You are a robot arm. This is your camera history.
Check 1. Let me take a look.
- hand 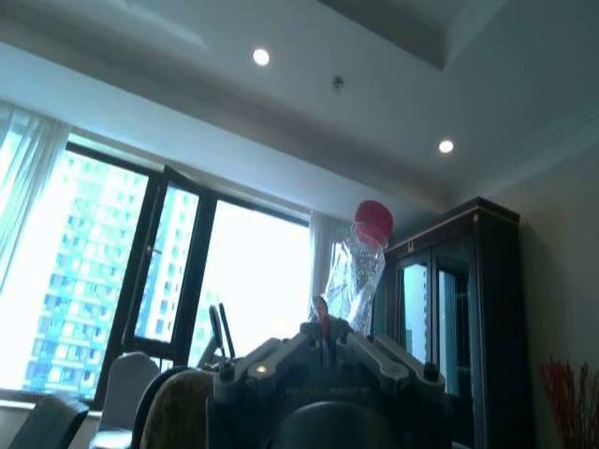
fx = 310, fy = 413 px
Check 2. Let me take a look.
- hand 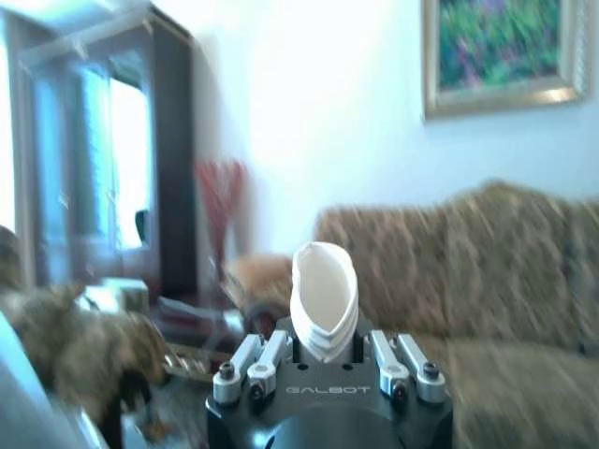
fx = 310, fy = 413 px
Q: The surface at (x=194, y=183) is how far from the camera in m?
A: 2.51 m
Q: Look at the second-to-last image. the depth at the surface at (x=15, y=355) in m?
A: 2.18 m
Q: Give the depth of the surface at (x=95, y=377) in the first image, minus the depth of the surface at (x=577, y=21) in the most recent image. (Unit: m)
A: 0.75 m
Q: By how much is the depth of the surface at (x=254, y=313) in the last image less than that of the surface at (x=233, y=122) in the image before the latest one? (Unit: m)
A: 0.77 m
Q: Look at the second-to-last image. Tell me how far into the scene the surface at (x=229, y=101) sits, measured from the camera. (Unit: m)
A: 2.10 m
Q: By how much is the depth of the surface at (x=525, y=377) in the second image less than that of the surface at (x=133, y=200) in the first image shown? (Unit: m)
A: 1.47 m
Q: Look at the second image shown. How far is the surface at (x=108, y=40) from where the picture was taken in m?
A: 2.29 m
